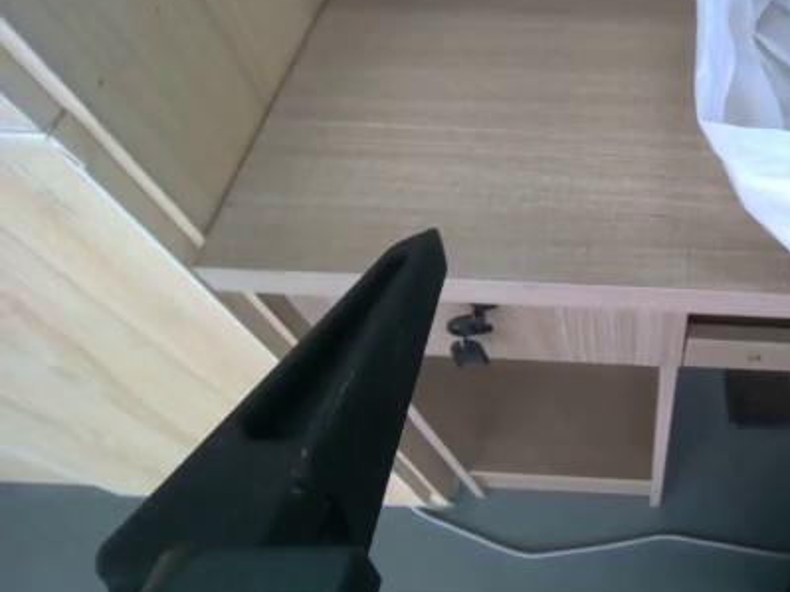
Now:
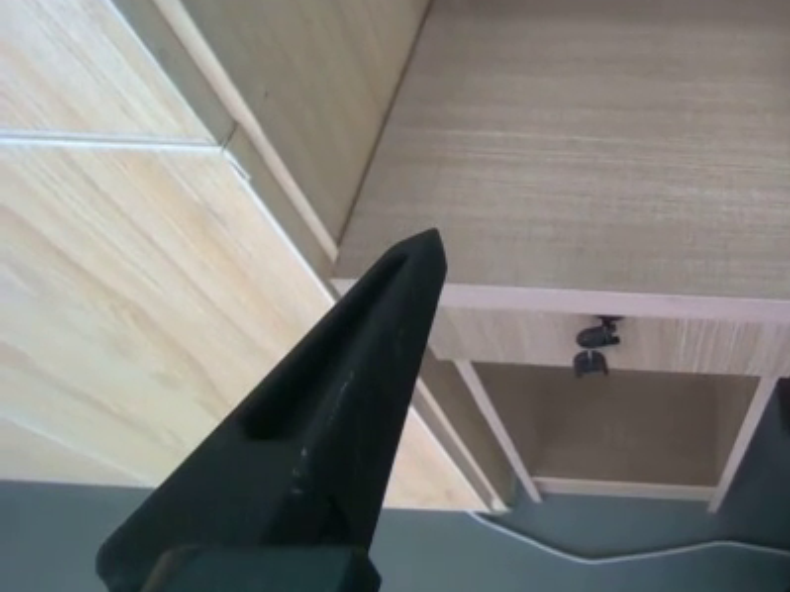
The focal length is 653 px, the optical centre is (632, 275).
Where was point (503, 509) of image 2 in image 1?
[445, 504]
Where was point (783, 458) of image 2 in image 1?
[726, 452]
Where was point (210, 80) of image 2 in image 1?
[27, 67]
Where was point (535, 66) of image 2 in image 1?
[424, 58]
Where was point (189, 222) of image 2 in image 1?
[37, 211]
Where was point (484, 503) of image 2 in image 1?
[420, 498]
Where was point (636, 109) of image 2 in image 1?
[518, 100]
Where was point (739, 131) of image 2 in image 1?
[618, 121]
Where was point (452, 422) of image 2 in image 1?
hidden
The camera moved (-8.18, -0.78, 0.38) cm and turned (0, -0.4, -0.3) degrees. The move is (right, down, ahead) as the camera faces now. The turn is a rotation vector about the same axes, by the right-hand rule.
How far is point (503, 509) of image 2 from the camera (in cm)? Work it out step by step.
Match in image 1: (445, 504)
Lens distortion: small
Without the rotation = (445, 504) rotated by (0, 0.4, 0.3) degrees = (449, 503)
Parallax in x = 449 - 503 = -54 px
Pixels from centre = 449 - 632 = -183 px
Depth = (focal length * move right - pixels from centre * move ahead) / parallax = (653 * (-8.18) - (-183) * 0.38) / (-54) = (-5341.54 - (-69.54)) / (-54) = -5272 / (-54) = 97.6 cm
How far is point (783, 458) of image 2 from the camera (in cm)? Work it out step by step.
Match in image 1: (726, 452)
Lens distortion: small
Without the rotation = (726, 452) rotated by (0, 0.4, 0.3) degrees = (730, 453)
Parallax in x = 730 - 783 = -53 px
Pixels from centre = 730 - 632 = 98 px
Depth = (focal length * move right - pixels from centre * move ahead) / parallax = (653 * (-8.18) - 98 * 0.38) / (-53) = (-5341.54 - 37.24) / (-53) = -5378.78 / (-53) = 101.5 cm
